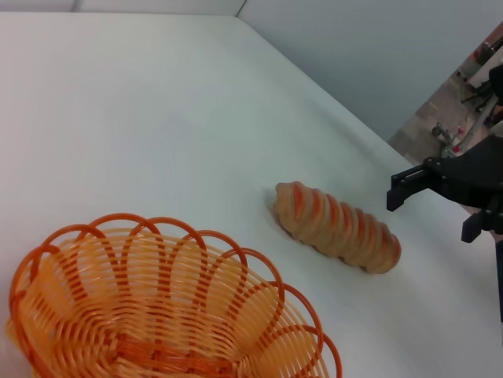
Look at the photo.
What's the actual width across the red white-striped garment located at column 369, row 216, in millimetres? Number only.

not in view

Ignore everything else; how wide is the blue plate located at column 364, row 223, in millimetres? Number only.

not in frame

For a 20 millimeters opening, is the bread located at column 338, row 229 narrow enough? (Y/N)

N

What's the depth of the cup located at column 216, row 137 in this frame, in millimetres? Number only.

not in frame

